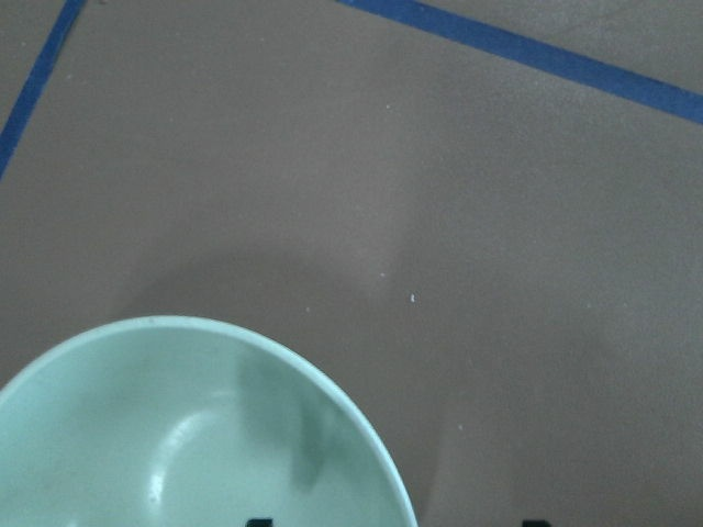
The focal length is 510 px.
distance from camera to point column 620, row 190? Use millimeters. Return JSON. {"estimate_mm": 177}
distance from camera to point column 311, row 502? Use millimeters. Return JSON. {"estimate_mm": 179}
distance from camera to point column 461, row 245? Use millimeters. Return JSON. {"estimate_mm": 182}
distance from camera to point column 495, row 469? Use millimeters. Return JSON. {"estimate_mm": 174}
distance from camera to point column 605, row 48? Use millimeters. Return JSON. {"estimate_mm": 182}
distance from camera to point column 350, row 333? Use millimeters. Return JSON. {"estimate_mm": 185}
